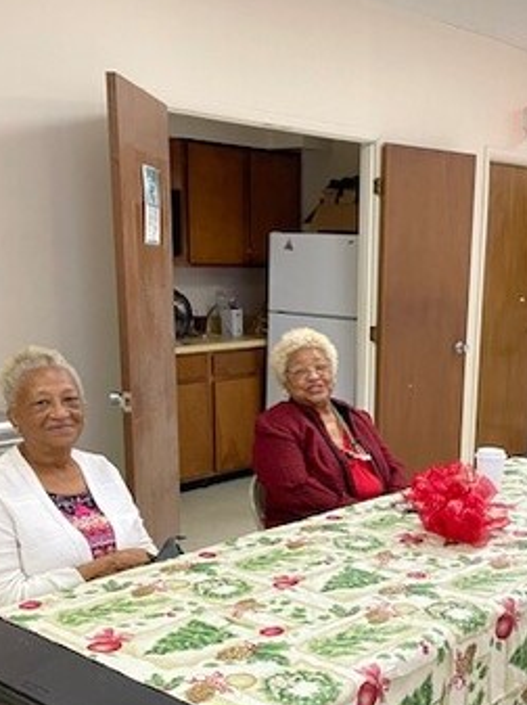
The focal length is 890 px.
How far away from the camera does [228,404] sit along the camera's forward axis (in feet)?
18.3

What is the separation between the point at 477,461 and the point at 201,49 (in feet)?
7.54

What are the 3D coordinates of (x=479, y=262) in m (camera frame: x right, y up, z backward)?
(1.35, 0.56, -5.57)

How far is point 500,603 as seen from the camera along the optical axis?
66.6 inches

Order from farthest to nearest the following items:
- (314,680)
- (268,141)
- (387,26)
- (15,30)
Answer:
(268,141)
(387,26)
(15,30)
(314,680)

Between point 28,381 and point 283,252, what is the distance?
345 centimetres

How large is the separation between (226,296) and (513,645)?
4874 mm

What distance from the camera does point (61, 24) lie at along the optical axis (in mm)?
3504

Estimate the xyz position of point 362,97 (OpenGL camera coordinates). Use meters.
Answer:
(0.51, 1.29, -4.70)

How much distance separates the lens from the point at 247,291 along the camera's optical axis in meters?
6.62

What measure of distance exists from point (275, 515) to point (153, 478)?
2.86 feet

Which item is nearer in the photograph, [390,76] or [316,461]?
[316,461]

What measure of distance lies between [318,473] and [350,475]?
121 millimetres

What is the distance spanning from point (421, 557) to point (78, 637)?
2.64ft

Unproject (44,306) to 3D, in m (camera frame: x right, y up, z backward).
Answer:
(-0.82, 0.17, -3.52)

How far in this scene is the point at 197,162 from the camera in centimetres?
591

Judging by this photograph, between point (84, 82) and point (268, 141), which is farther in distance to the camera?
point (268, 141)

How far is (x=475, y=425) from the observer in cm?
573

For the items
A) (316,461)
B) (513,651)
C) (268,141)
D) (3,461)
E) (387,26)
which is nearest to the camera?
(513,651)

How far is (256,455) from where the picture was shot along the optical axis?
2.87 meters

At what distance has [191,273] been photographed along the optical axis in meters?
6.25

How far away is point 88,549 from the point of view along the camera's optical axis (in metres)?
2.21
